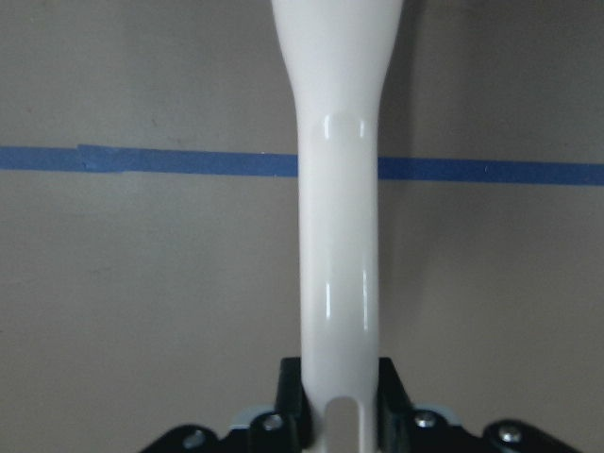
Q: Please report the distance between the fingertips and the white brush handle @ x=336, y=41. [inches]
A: 4.6 in.
